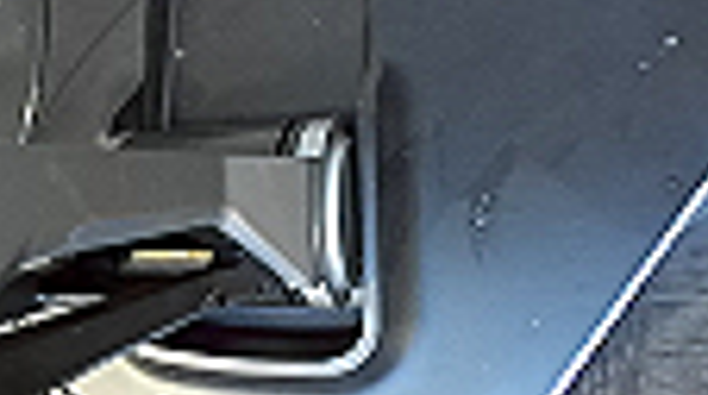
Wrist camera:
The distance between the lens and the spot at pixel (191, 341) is 0.43 meters.
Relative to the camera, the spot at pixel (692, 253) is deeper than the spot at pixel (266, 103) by 0.15 meters.
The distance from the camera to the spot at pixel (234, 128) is 0.36 meters.
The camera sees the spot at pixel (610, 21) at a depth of 0.39 meters.
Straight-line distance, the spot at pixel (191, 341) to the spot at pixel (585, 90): 0.34 meters.
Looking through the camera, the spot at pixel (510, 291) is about 0.38 meters away.
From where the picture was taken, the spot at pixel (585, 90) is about 0.39 meters away.
